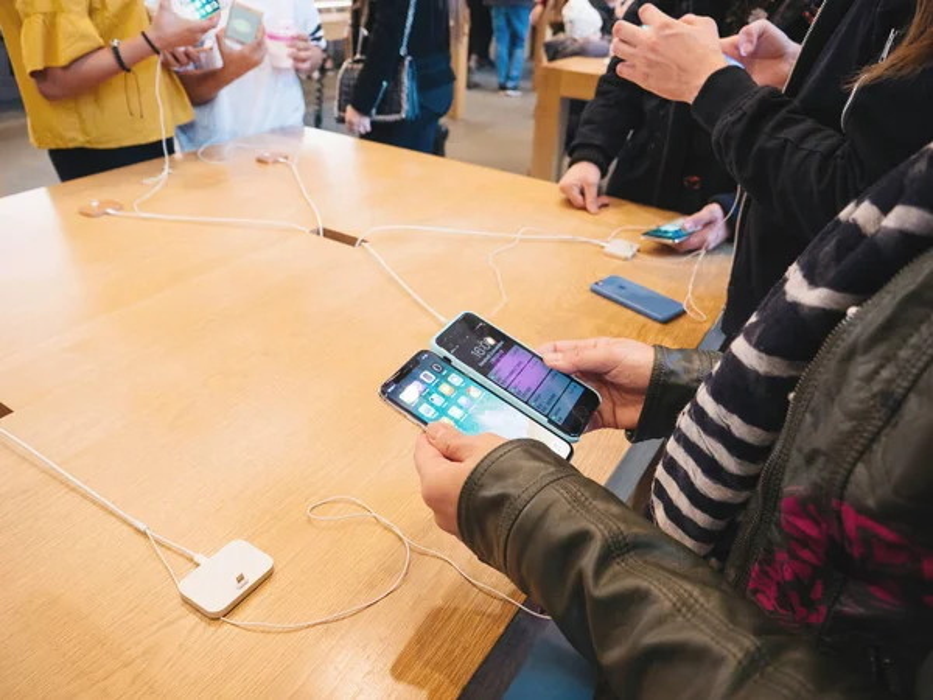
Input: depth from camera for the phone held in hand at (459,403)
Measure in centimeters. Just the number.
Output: 59.7
